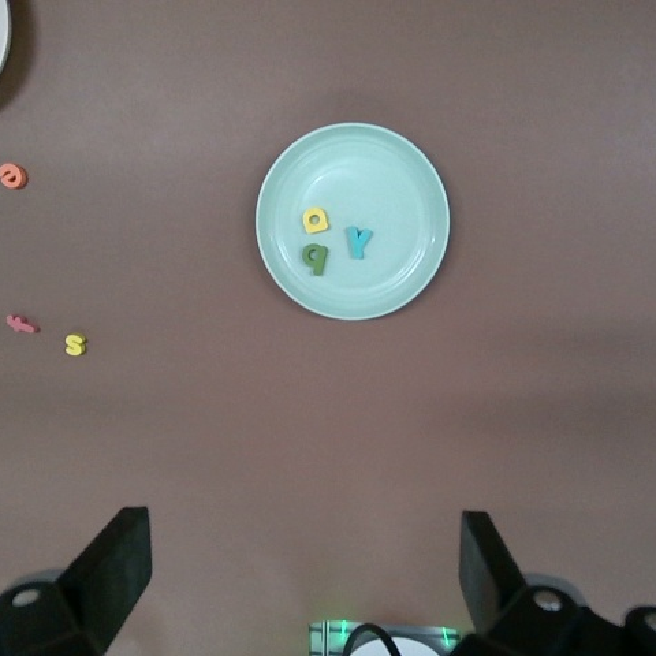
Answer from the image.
gripper aim correction toward the blue plate located at <358, 171> (cm): right 2.9, up 17.8
fingertip plane to the blue plate located at <358, 171> (cm): 40.7
